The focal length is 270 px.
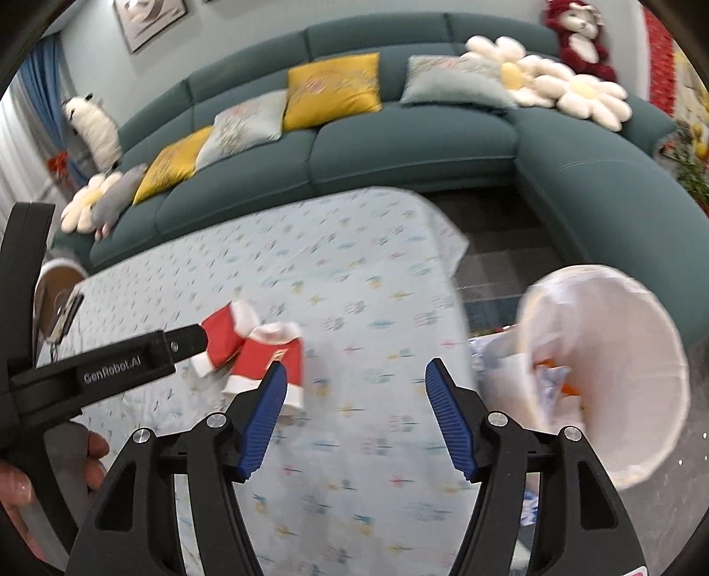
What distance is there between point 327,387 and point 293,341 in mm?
54

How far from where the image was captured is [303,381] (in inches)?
10.15

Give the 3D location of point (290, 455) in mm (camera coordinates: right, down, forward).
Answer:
(-58, 141, 214)

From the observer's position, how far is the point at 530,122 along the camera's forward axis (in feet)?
2.159

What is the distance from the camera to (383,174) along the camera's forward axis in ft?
2.558

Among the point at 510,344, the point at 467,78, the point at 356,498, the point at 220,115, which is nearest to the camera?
the point at 356,498

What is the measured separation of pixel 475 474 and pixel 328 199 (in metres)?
0.463

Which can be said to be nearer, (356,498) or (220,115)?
(356,498)

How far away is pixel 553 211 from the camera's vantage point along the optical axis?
0.535m

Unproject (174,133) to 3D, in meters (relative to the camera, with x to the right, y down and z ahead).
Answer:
(-1.019, -0.925, 1.082)

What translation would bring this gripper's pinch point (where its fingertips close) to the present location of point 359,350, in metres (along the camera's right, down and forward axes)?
(0.002, 0.015, 0.137)

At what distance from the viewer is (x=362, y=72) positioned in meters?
0.837

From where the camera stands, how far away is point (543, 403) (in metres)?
0.275

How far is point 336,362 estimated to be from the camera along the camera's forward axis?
0.264m

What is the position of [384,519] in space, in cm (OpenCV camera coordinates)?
(2.2, 17.5, 16.5)

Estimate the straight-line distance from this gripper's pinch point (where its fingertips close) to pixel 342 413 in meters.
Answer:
0.122

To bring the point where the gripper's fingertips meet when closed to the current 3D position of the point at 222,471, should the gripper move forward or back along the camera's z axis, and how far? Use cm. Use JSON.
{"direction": "back", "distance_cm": 7.5}

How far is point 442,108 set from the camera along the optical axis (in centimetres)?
75.9

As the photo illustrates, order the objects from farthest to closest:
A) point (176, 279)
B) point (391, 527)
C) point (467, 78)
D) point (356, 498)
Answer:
point (467, 78)
point (176, 279)
point (356, 498)
point (391, 527)

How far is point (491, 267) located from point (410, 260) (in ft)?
2.078

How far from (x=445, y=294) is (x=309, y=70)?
3.917 feet

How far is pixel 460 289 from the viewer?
31.71 inches

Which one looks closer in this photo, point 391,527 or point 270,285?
point 391,527

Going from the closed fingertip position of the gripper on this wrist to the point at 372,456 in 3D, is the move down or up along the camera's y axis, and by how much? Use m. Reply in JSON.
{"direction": "down", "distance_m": 0.095}

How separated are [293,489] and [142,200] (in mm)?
1393

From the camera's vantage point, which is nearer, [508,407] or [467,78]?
[508,407]

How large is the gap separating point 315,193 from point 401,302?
66.8 cm
